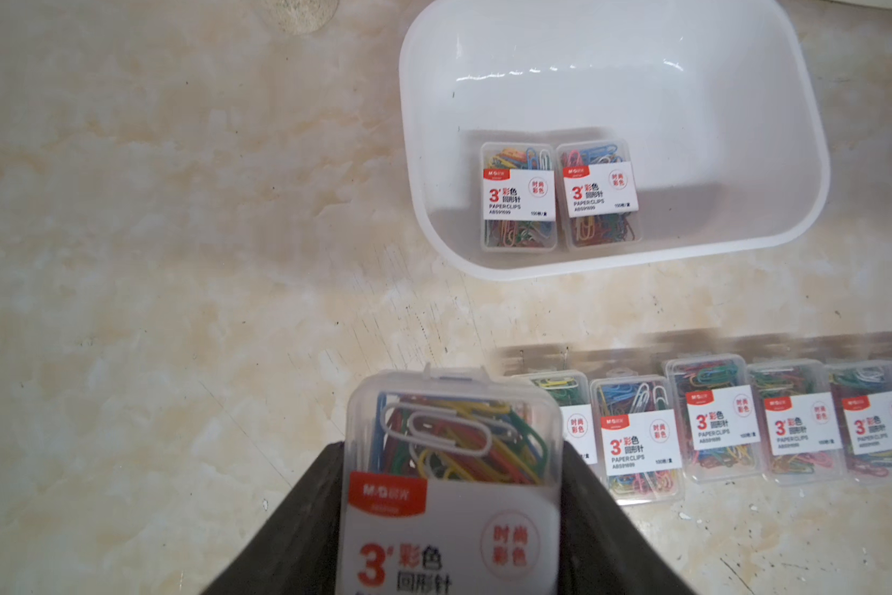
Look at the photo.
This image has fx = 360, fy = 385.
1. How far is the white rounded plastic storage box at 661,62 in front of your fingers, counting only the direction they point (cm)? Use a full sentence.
The along-axis distance from the fingertips to the white rounded plastic storage box at 661,62 works out to 24.7 cm.
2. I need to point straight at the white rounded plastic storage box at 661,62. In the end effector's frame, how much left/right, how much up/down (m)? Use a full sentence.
To line the gripper up with the white rounded plastic storage box at 661,62 in its own frame, it should move 0.168 m to the right and 0.091 m up.
